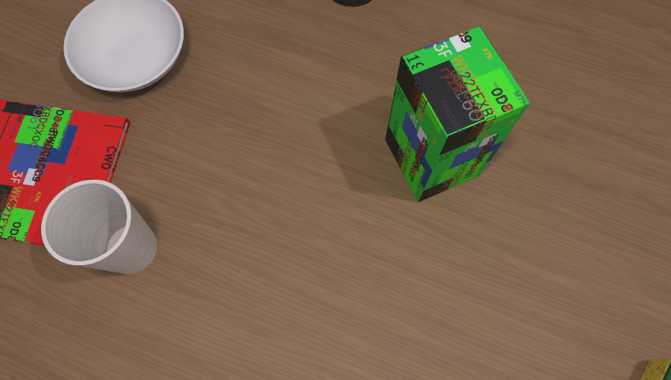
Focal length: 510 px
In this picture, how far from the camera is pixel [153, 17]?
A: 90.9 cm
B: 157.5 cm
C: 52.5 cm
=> C
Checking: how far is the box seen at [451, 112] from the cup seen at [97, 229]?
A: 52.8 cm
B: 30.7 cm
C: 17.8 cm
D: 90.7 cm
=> B
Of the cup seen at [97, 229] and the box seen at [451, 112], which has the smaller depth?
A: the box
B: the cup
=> A
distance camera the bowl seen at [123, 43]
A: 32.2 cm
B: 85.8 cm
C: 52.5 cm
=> C
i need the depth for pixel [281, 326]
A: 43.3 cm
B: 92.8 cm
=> A
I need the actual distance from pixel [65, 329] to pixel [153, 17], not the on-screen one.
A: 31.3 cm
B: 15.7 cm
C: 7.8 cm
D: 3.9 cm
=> A
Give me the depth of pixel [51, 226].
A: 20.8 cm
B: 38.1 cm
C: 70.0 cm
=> B
